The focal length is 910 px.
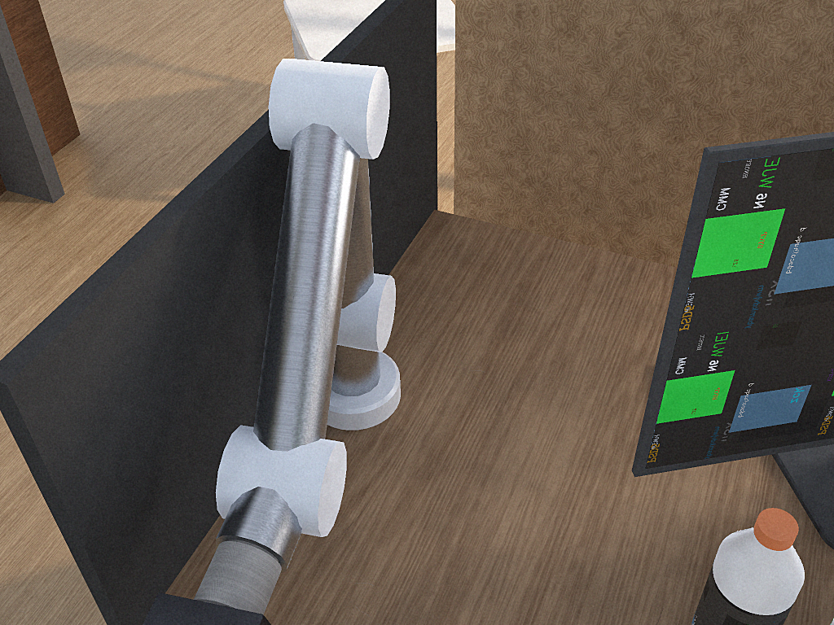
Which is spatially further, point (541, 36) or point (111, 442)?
point (541, 36)

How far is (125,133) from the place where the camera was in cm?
287.5

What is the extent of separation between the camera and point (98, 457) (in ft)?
2.33

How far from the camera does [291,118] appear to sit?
77.7 cm

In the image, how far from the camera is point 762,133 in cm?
117.3

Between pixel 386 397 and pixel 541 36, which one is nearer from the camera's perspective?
pixel 386 397

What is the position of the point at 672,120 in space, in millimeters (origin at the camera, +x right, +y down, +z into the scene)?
(341, -257, 1212)

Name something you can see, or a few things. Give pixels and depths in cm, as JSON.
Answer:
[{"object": "bottle", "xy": [754, 574], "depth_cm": 70.4}]

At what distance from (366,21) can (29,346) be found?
0.54 metres

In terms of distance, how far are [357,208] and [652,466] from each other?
0.37 metres

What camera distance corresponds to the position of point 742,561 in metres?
0.71

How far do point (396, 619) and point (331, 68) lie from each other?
0.50 meters

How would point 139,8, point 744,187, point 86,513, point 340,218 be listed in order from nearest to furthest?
1. point 744,187
2. point 86,513
3. point 340,218
4. point 139,8

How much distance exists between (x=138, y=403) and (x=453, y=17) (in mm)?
1882

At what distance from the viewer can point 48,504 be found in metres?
0.70

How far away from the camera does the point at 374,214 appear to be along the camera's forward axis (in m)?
1.11

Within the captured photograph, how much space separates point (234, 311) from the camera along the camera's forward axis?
84.9 centimetres

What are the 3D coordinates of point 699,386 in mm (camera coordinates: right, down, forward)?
(245, 65, 790)
